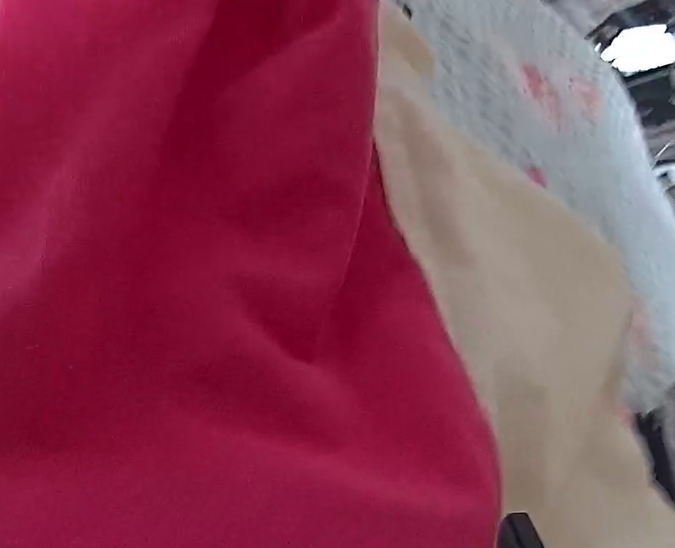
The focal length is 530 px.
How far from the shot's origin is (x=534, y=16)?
2.757ft

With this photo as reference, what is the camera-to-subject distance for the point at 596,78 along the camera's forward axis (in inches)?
37.80

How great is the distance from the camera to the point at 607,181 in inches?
28.77

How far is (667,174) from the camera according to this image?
1.378 metres

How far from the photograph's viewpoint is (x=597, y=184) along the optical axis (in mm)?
681

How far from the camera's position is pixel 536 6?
2.866 feet

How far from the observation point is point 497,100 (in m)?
0.507

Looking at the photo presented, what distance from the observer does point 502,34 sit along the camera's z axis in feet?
2.184
